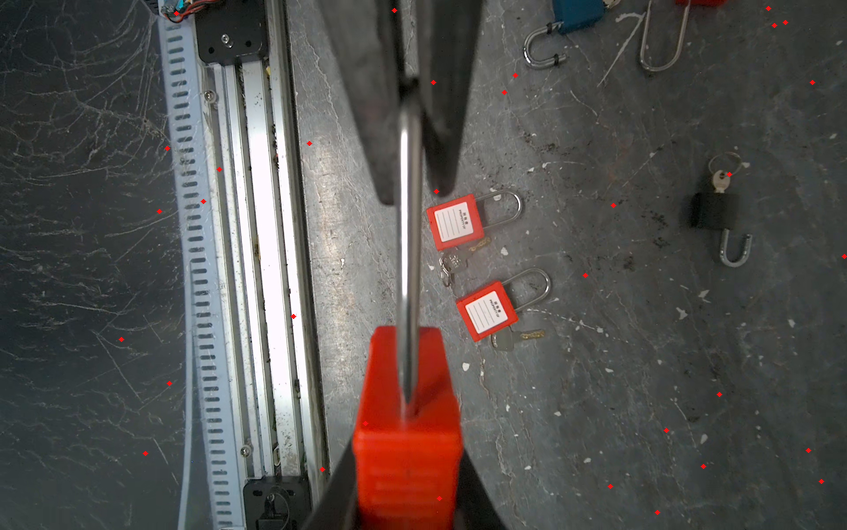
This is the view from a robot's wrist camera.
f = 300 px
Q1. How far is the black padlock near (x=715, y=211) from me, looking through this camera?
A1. Measured from the camera, the black padlock near (x=715, y=211) is 0.256 metres away.

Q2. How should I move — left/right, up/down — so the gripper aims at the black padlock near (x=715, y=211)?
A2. Depth aside, aligning with the black padlock near (x=715, y=211) needs a move of 0.271 metres to the right and 0.011 metres up.

